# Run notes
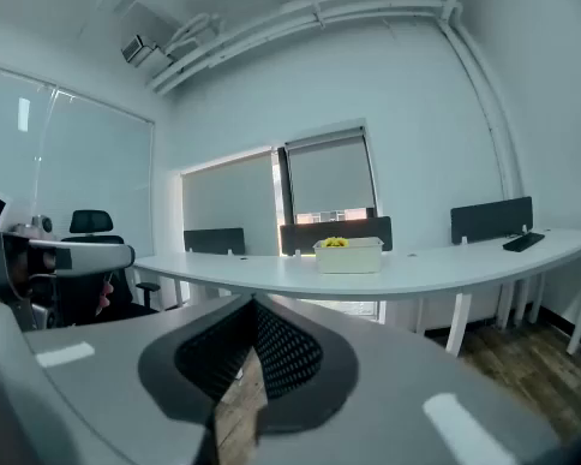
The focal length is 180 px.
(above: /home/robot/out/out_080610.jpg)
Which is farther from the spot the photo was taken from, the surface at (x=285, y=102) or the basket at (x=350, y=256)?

the surface at (x=285, y=102)

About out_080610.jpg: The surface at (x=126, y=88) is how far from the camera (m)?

1.11 metres

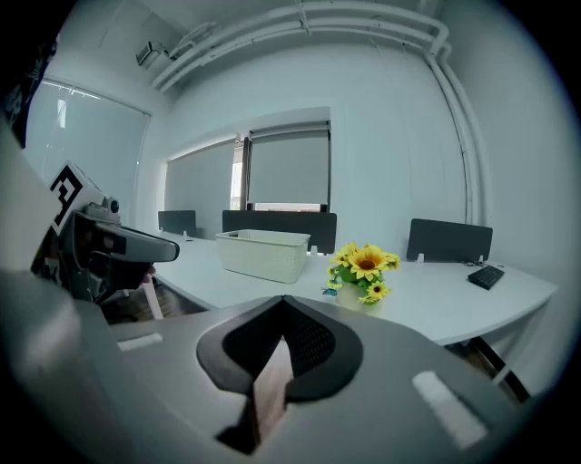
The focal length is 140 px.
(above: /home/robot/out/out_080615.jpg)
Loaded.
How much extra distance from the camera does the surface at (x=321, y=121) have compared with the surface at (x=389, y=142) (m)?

0.24 metres

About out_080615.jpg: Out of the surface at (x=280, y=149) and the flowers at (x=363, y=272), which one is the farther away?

the surface at (x=280, y=149)

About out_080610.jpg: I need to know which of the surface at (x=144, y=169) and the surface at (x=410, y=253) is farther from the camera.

the surface at (x=144, y=169)

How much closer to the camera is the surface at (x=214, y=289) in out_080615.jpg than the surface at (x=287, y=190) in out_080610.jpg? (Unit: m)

1.28 metres

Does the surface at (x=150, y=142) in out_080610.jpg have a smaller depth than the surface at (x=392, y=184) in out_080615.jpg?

no

